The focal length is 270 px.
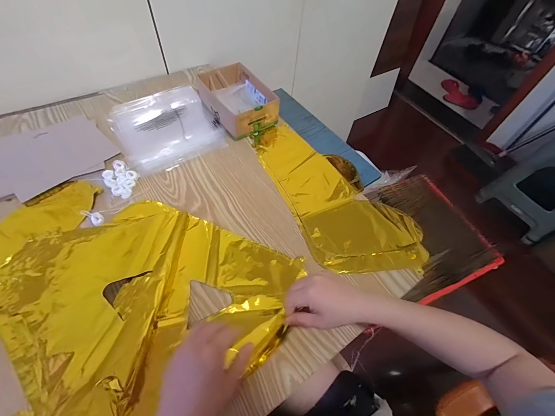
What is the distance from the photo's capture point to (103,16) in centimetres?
61.7

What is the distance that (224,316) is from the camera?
0.401 meters

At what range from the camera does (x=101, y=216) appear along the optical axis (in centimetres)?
48.8

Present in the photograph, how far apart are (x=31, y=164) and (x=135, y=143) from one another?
19.4cm

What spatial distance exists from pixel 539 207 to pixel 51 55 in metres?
2.179

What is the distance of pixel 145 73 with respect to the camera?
2.454ft

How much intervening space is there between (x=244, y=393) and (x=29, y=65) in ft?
2.609

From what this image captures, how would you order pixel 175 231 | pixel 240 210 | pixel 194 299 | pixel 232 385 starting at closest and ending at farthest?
pixel 232 385 < pixel 194 299 < pixel 175 231 < pixel 240 210

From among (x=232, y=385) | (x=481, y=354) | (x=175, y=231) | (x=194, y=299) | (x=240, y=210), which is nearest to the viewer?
(x=232, y=385)

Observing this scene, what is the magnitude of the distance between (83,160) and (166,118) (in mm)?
205

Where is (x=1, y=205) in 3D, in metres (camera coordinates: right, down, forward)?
(-0.503, -0.004, 0.490)

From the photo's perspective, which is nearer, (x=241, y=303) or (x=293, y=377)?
(x=293, y=377)

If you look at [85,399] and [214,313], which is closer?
[85,399]

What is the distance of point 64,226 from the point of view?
46.5cm

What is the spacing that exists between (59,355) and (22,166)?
15.51 inches

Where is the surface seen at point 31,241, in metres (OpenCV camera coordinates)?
(-0.410, 0.056, 0.448)

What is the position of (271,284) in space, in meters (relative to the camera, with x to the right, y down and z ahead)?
(-0.009, 0.125, 0.438)

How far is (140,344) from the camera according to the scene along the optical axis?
36.4 centimetres

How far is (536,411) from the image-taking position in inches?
10.75

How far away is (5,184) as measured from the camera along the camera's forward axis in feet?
1.684

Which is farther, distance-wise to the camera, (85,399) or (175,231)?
(175,231)

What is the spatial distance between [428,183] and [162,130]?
860mm

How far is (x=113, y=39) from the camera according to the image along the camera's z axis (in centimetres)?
66.0
